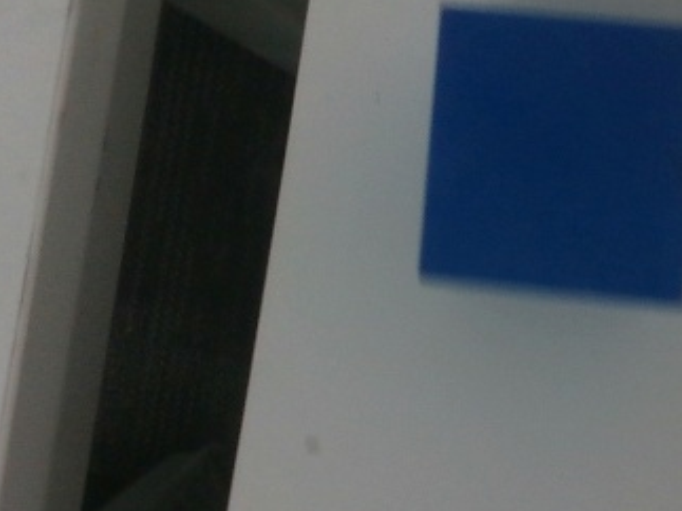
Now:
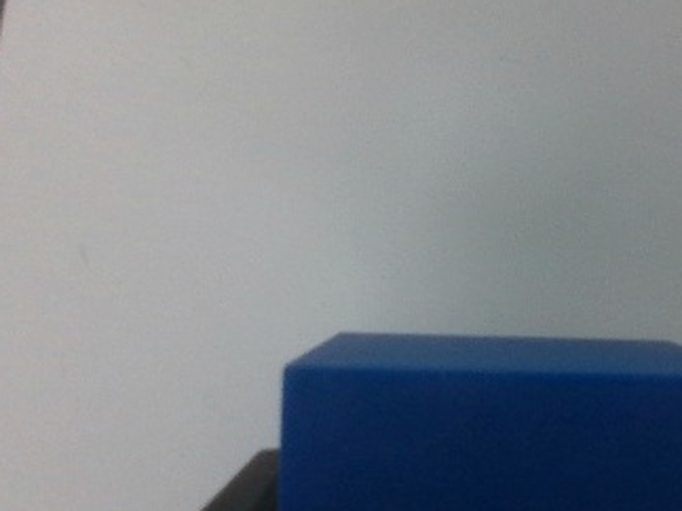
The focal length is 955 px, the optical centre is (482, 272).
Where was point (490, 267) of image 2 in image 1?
out of view
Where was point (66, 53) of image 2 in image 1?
out of view
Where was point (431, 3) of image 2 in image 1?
out of view
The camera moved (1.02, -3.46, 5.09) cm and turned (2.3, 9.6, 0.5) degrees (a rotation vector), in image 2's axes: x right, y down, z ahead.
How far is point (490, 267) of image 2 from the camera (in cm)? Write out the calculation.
In image 1: out of view, so can't triangulate
Depth ~ 18.1 cm
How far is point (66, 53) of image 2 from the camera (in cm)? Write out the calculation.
In image 1: out of view, so can't triangulate
Depth ~ 17.8 cm
